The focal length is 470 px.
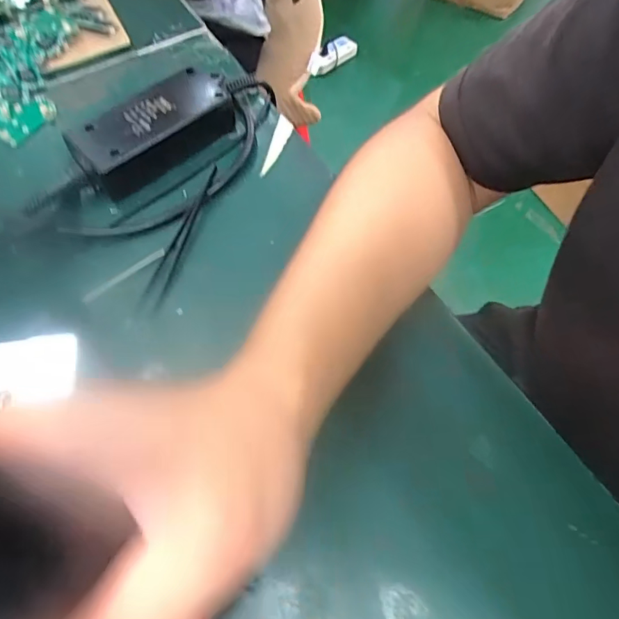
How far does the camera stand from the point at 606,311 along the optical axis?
271 millimetres

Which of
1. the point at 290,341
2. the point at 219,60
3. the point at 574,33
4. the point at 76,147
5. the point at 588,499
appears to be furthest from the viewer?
the point at 219,60

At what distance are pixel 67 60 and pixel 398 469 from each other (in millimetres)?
435

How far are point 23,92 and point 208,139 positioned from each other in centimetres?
16.5

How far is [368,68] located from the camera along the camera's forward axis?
160.1cm

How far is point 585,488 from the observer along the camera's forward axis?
0.26 metres

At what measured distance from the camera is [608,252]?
0.25 metres

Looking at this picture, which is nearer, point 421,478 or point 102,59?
point 421,478

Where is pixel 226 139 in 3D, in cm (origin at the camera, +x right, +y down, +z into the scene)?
(-6.6, -13.5, 37.5)

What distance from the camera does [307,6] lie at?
0.81 metres

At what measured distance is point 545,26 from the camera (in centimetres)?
23.5

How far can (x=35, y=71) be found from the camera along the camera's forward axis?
0.40m

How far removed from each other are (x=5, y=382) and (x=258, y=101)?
11.70 inches

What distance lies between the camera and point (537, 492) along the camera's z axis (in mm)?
263

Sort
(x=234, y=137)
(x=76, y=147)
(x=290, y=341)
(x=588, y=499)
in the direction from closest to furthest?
(x=290, y=341), (x=588, y=499), (x=76, y=147), (x=234, y=137)

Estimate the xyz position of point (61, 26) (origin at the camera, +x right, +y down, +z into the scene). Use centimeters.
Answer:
(-21.7, -24.8, 41.5)

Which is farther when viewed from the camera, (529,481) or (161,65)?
(161,65)

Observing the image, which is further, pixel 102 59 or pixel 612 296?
pixel 102 59

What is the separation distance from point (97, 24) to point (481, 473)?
48.7cm

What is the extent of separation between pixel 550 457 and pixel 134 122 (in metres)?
0.35

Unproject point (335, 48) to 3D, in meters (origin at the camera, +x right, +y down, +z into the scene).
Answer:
(0.081, -0.815, 1.475)

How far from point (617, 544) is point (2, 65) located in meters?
0.55

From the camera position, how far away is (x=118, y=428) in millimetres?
130
